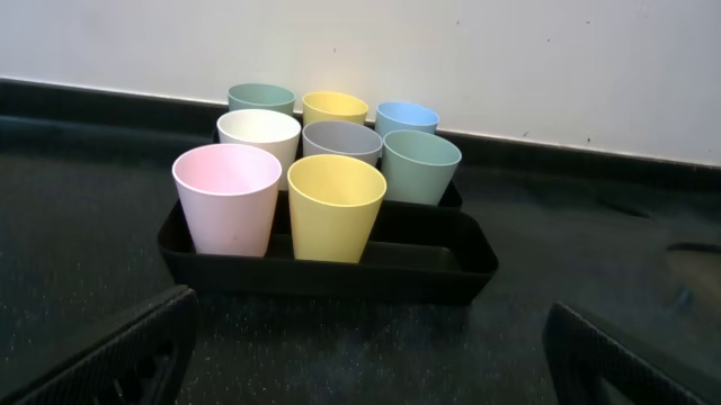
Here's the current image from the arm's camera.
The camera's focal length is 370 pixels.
If the pink cup seen at 227,173 were slid straight toward the green cup seen at 421,150, would it move left or right across the image? right
Stitching this image onto the left end of a panorama, would the pink cup seen at 227,173 sit nearer the stitch line than the far edge? no
